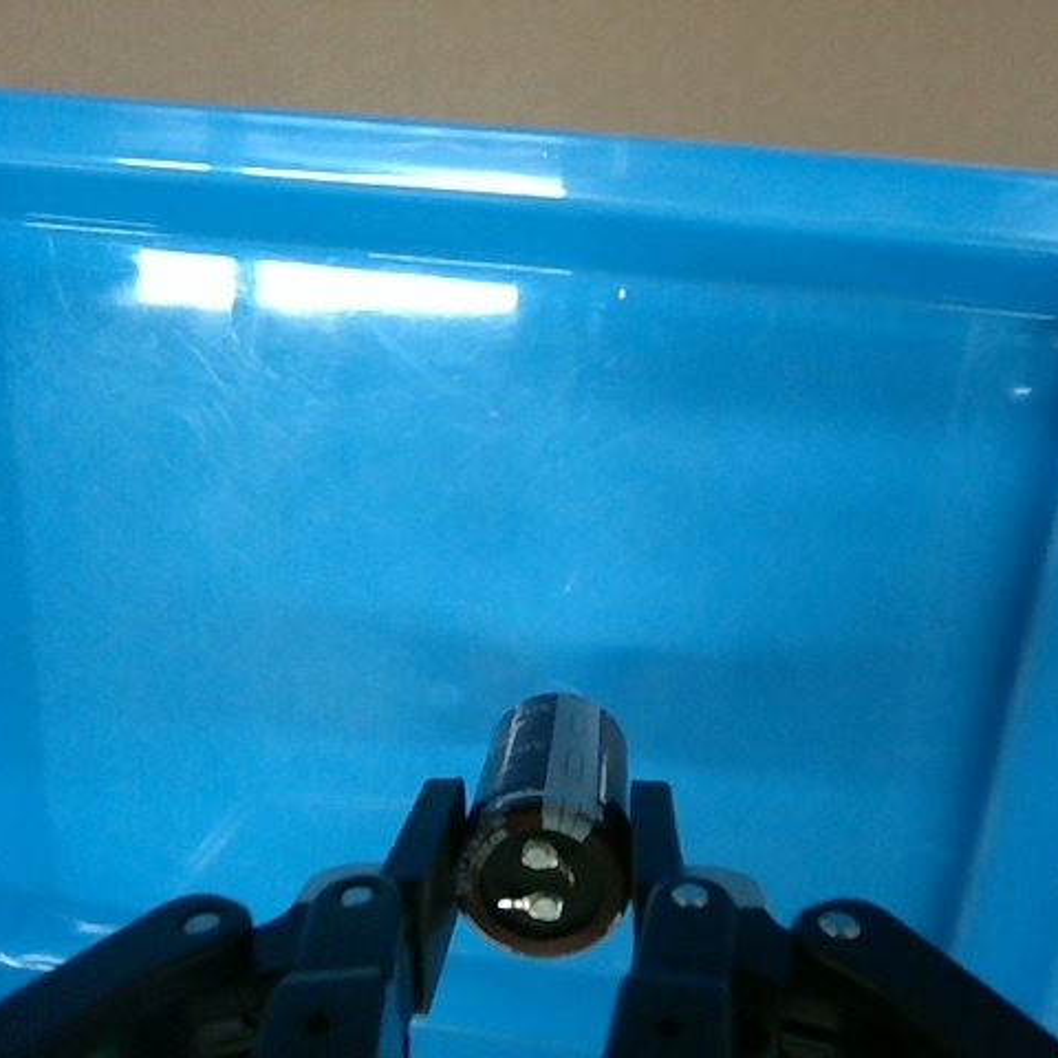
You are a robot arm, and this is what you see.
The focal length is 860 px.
**Question:** On the image's horizontal axis, does the blue tray @ (318, 439) fall left or right of the small dark cylindrical capacitor @ (543, 871)?
[A] right
[B] left
**Answer:** [B] left

**Question:** Is the small dark cylindrical capacitor @ (543, 871) over 5.1 centimetres across?
[A] Yes
[B] No
**Answer:** [B] No

**Question:** What vertical direction in the picture is the small dark cylindrical capacitor @ (543, 871) from the blue tray @ (318, 439), up or down?
[A] up
[B] down
**Answer:** [B] down

**Question:** does moving the blue tray @ (318, 439) to the small dark cylindrical capacitor @ (543, 871) mean bringing it closer to the camera or farther from the camera?
[A] closer
[B] farther
**Answer:** [A] closer

